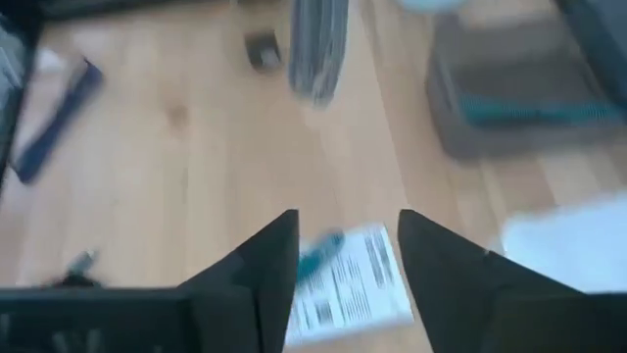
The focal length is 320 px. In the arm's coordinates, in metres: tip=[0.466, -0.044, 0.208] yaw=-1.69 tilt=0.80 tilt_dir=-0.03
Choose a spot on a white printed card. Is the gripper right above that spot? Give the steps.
White printed card: pixel (358, 284)
Spot straight below the gripper: (344, 287)
Offset right in the picture: about 0.012 m
Offset up in the picture: about 0.001 m
Picture right, in the arm's axes = (cos(yaw), sin(yaw)) = (cos(-1.69), sin(-1.69)) = (-0.119, -0.993)
Picture up, in the arm's axes = (-sin(yaw), cos(yaw)) = (0.993, -0.119)
Move = offset right * picture right + offset up * picture up = 0.012 * (-0.119, -0.993) + 0.001 * (0.993, -0.119) = (0.000, -0.012) m
Goal = tip + move = (0.466, -0.044) + (0.000, -0.012) = (0.466, -0.056) m
Length of the move = sqrt(0.000^2 + (-0.012)^2) = 0.012 m
Lined up (within 0.02 m)? 0.012 < 0.02, so yes
